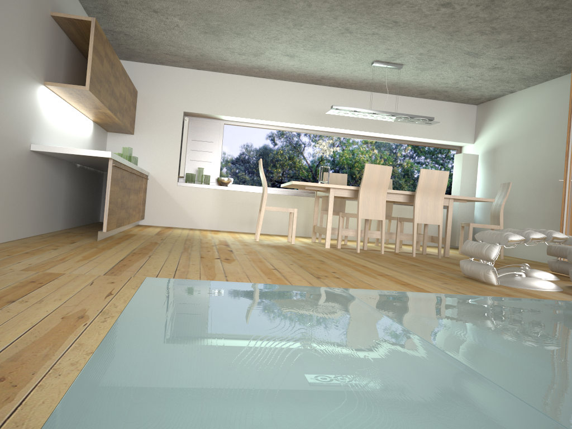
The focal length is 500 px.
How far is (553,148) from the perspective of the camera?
6.51 metres

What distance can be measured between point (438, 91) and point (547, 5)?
3279 mm

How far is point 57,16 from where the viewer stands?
14.5 feet

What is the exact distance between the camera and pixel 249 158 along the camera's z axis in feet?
27.0

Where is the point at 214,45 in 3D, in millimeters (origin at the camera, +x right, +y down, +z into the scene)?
(-919, -1989, 6389)

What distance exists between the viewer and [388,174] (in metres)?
5.72

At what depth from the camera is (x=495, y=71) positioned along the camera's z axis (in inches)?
256

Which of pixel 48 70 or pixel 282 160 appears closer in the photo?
pixel 48 70

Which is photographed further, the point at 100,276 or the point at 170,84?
the point at 170,84

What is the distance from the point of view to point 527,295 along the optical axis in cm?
326

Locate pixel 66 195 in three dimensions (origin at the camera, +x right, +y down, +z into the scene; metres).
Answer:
(-2.41, -0.04, 5.42)

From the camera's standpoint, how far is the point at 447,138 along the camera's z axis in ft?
27.4

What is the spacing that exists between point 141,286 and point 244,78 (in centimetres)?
584

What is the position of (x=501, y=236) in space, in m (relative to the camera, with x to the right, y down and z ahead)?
(1.59, 0.27, 3.65)

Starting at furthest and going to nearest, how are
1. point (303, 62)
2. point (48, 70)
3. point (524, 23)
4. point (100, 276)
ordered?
point (303, 62) > point (524, 23) > point (48, 70) > point (100, 276)

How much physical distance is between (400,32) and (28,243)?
4.19 meters

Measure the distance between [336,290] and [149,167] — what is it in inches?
212

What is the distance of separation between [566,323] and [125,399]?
215 cm

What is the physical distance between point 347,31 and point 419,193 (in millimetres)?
2013

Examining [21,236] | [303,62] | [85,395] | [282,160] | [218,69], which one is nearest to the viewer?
[85,395]

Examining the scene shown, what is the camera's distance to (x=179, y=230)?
6919 millimetres

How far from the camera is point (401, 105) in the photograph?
324 inches

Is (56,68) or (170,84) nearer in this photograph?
(56,68)
